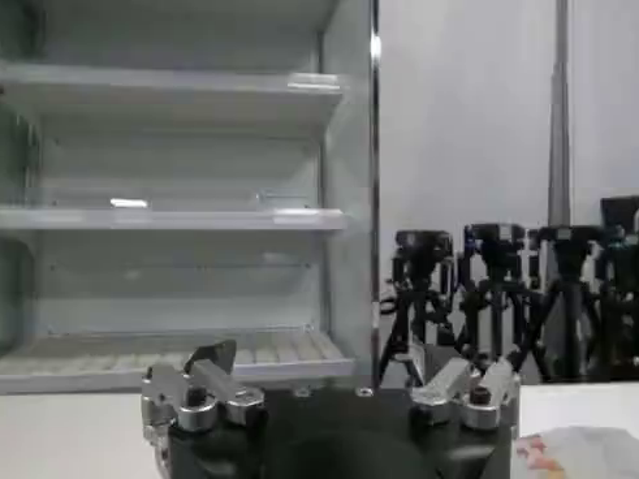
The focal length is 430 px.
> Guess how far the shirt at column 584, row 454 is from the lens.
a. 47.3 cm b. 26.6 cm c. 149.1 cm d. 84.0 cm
a.
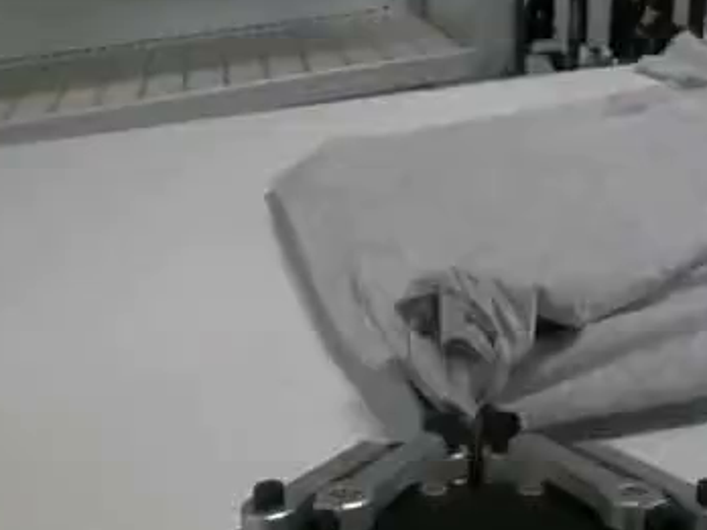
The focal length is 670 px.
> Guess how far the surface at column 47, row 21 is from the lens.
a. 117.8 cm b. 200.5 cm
a.
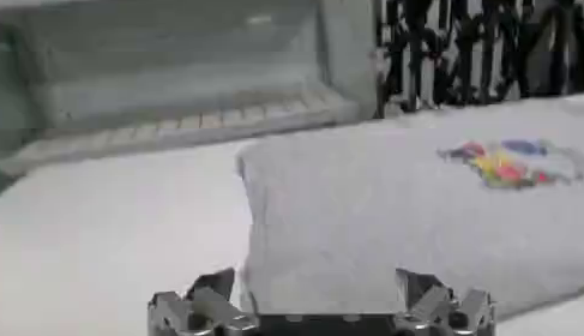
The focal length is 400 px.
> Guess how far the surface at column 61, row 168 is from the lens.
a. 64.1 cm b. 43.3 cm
a.
